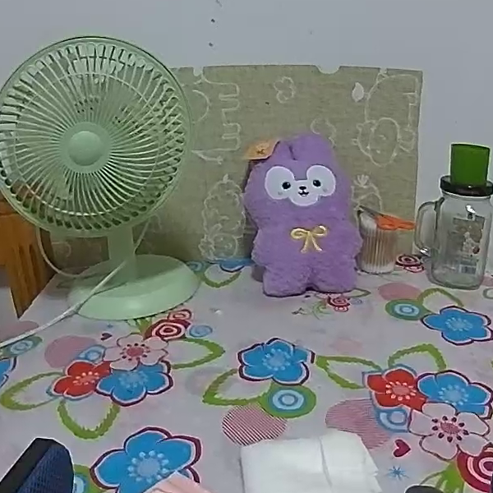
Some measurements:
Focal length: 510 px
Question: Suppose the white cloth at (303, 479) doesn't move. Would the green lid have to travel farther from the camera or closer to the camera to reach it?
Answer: closer

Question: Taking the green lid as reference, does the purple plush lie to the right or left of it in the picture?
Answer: left

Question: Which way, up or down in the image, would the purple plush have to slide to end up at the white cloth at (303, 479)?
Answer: down

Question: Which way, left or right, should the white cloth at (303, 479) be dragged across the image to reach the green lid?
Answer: right

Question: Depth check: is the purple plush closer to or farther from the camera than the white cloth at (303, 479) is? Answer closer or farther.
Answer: farther

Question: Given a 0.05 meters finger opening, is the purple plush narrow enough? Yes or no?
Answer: no

